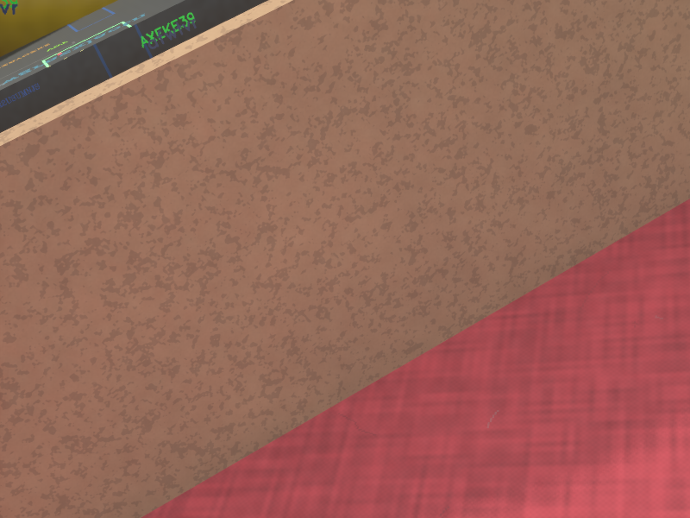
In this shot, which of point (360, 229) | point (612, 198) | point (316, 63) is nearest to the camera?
point (316, 63)

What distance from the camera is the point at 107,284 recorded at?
0.270 m

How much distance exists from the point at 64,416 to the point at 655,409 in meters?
0.155

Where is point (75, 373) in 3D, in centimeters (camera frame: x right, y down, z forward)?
(-6.9, 2.9, 27.8)

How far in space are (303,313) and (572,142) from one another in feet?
0.304

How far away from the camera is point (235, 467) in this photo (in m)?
0.314

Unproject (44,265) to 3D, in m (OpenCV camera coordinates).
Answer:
(-0.072, 0.002, 0.260)

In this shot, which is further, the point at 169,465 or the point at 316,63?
the point at 169,465

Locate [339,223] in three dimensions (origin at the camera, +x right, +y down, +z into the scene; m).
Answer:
(-0.002, -0.010, 0.292)

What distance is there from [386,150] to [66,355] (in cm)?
9.8

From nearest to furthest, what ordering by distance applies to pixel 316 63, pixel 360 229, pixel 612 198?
pixel 316 63, pixel 360 229, pixel 612 198

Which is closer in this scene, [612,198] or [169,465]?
[169,465]

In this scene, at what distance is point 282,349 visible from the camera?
303 mm

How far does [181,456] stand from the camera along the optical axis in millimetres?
306

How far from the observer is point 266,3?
259mm

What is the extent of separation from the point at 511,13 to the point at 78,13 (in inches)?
6.06

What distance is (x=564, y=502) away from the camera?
271 mm

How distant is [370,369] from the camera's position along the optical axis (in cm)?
32.1

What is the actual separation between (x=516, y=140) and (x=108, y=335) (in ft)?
0.407

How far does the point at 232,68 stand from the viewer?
25.8 centimetres

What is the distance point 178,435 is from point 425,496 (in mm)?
71

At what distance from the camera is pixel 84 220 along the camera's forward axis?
259 millimetres
